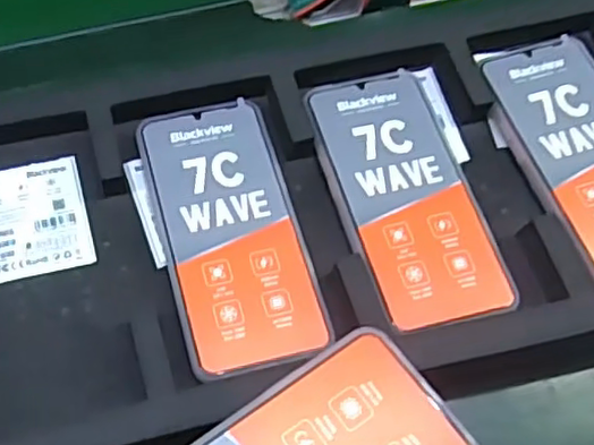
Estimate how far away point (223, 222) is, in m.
0.395
